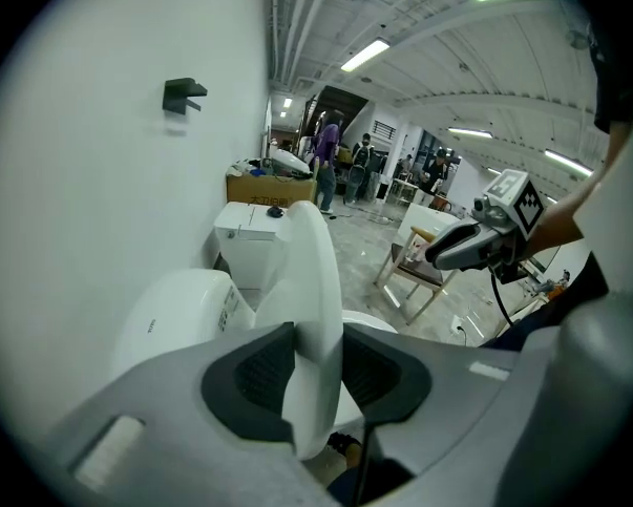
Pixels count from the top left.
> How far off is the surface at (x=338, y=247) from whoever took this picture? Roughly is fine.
about 71 inches
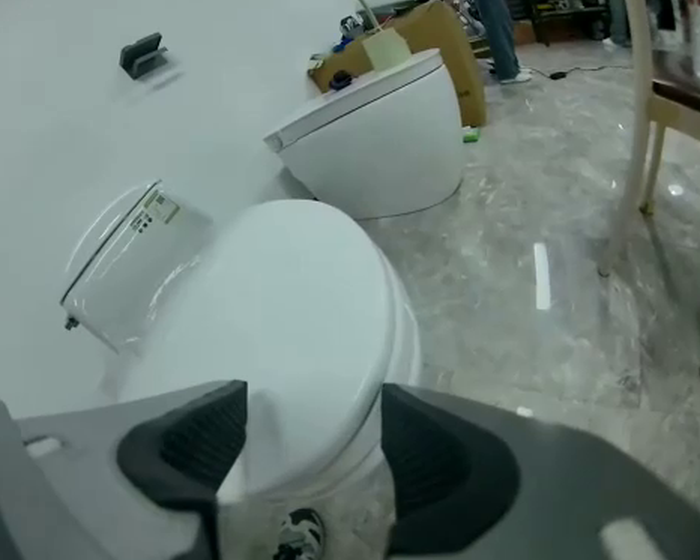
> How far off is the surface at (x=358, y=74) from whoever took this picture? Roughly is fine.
about 38 inches
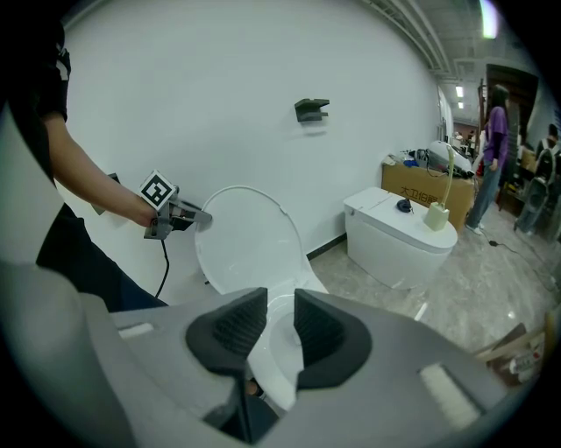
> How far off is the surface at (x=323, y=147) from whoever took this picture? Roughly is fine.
about 29 inches
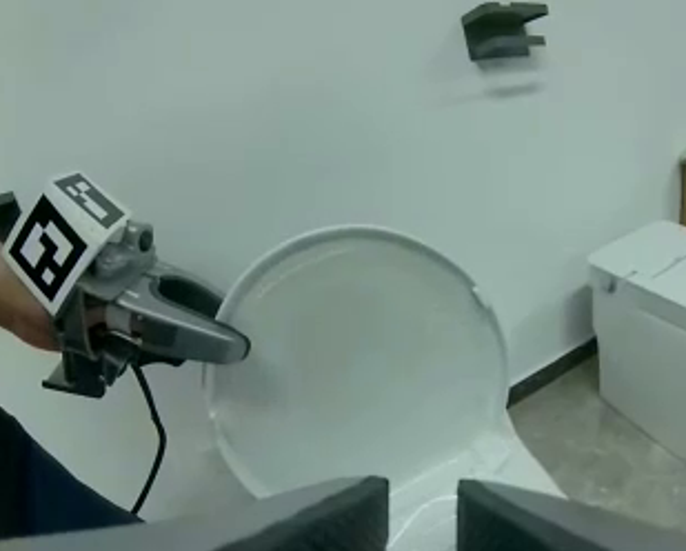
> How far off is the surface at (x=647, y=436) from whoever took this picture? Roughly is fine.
about 25 inches
